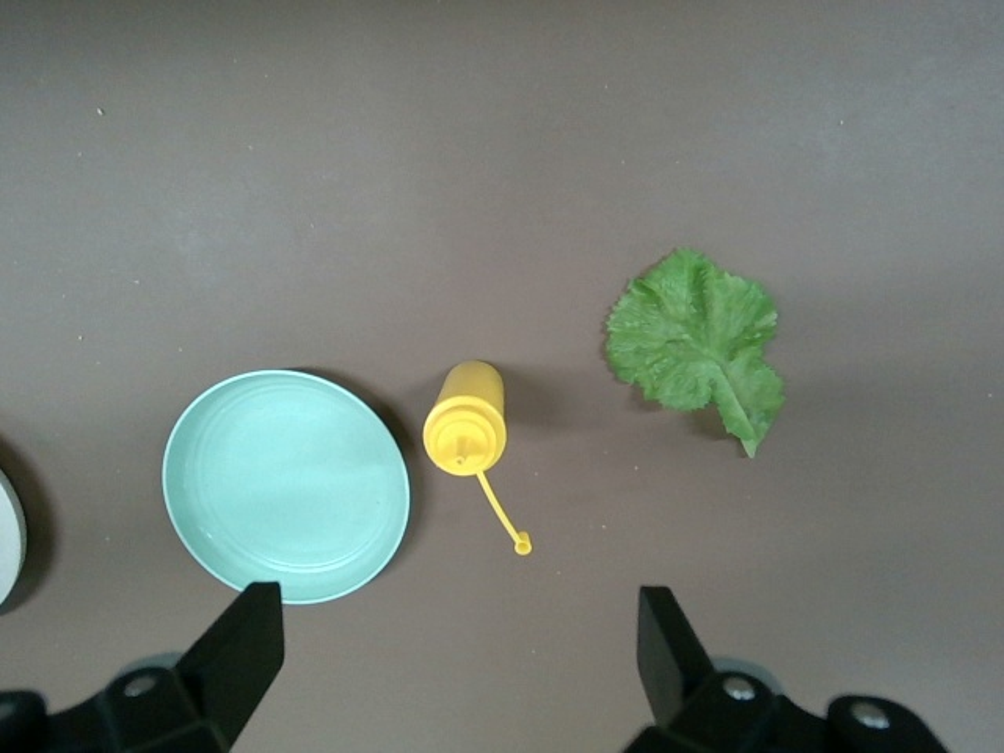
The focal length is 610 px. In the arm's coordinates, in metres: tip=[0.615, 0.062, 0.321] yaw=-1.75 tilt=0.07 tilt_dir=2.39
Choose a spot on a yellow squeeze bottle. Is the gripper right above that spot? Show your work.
Yellow squeeze bottle: at (465, 424)
Going straight down, the gripper lands at: (496, 426)
Offset right in the picture ≈ -0.017 m
Offset up in the picture ≈ 0.004 m
Picture right, in the arm's axes = (cos(yaw), sin(yaw)) = (cos(-1.75), sin(-1.75)) = (-0.178, -0.984)
Picture up, in the arm's axes = (-sin(yaw), cos(yaw)) = (0.984, -0.178)
Move = offset right × picture right + offset up × picture up = -0.017 × (-0.178, -0.984) + 0.004 × (0.984, -0.178) = (0.007, 0.016) m
Target = tip + move = (0.615, 0.062) + (0.007, 0.016) = (0.622, 0.078) m
Length of the move = √(0.007² + 0.016²) = 0.017 m
Lined up (within 0.02 m)? 0.017 < 0.02, so yes
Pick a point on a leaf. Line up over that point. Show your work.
Leaf: at (692, 325)
Going straight down, the gripper lands at: (496, 426)
Offset right in the picture ≈ 0.143 m
Offset up in the picture ≈ 0.045 m
Picture right, in the arm's axes = (cos(yaw), sin(yaw)) = (cos(-1.75), sin(-1.75)) = (-0.178, -0.984)
Picture up, in the arm's axes = (-sin(yaw), cos(yaw)) = (0.984, -0.178)
Move = offset right × picture right + offset up × picture up = 0.143 × (-0.178, -0.984) + 0.045 × (0.984, -0.178) = (0.019, -0.149) m
Target = tip + move = (0.615, 0.062) + (0.019, -0.149) = (0.634, -0.087) m
Length of the move = √(0.019² + (-0.149)²) = 0.150 m
Lined up to begin with (within 0.02 m)? 0.150 ≥ 0.02, so no
